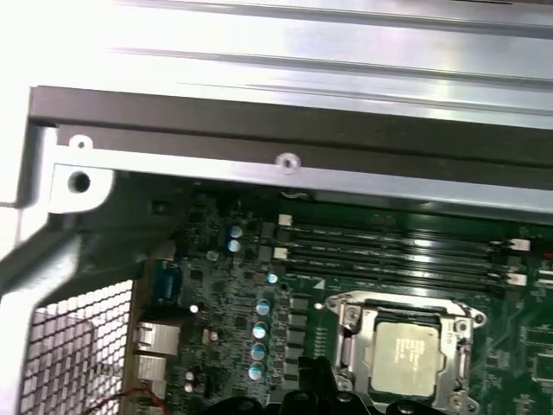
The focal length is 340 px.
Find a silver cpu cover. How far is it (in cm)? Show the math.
Location: (403, 345)
Edge pixels: (337, 348), (469, 357)
Span in the image = √((469 - 337)² + (357 - 348)²) = 132 px
Actual span ≈ 8.3 cm
Depth = focal length × actual span / span in the image = 340 × 8.3 / 132 = 21.4 cm
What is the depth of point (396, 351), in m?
0.211
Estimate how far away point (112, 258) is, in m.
0.134
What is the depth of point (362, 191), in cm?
8.1
